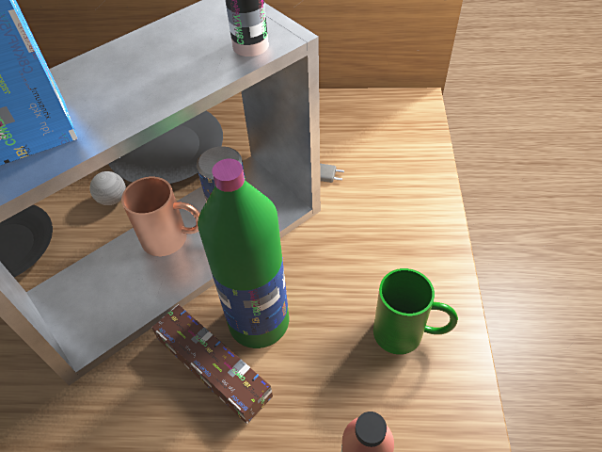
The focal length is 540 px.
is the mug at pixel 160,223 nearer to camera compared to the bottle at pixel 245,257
No
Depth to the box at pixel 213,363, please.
About 69.6 cm
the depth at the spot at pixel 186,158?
About 97.6 cm
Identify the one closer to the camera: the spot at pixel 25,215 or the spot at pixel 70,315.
The spot at pixel 70,315
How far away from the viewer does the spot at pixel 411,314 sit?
About 65.0 cm
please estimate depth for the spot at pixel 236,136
About 101.4 cm
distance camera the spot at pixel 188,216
About 87.7 cm
